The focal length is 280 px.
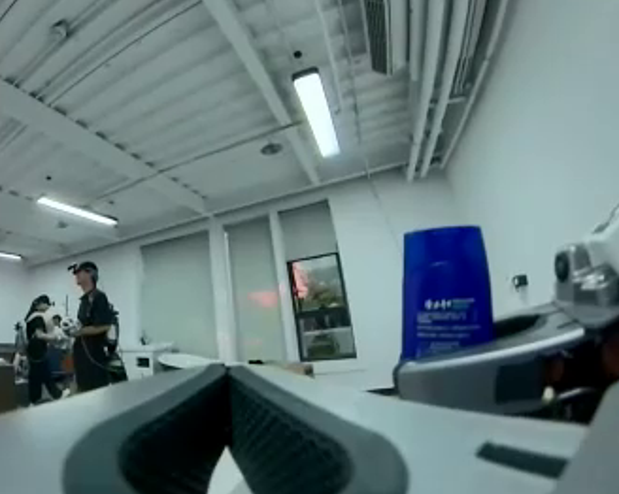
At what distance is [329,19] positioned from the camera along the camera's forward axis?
1.655m

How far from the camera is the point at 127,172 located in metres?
2.489

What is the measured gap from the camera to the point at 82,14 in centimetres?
101.6

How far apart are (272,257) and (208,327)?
4.743 ft

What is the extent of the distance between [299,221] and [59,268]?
5051 mm

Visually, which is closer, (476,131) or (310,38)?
(310,38)

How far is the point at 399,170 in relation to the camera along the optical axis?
3.855 metres

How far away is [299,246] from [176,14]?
10.494ft

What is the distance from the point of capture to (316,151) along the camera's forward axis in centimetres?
331.8

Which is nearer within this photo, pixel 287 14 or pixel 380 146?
pixel 287 14

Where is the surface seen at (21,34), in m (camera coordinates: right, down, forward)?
(-1.717, -1.369, 0.910)

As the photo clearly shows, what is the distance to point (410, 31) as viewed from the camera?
1624 mm

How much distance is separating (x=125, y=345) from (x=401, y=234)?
4.602 meters

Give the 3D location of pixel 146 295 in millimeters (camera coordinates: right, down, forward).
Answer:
(-2791, 898, 4398)

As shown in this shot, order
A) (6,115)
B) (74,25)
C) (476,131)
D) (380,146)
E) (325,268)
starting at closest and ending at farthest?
(74,25) → (6,115) → (476,131) → (380,146) → (325,268)

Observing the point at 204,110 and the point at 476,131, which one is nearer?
the point at 204,110

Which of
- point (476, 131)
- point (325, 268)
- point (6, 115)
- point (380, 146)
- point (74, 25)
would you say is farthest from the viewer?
point (325, 268)

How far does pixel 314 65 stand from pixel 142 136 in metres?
1.724

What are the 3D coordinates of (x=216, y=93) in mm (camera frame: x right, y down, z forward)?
(-717, -1277, 2059)

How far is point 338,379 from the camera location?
3545mm

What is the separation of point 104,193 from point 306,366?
324.8 centimetres

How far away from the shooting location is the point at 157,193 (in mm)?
3456

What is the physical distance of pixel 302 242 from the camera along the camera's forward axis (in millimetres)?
4088
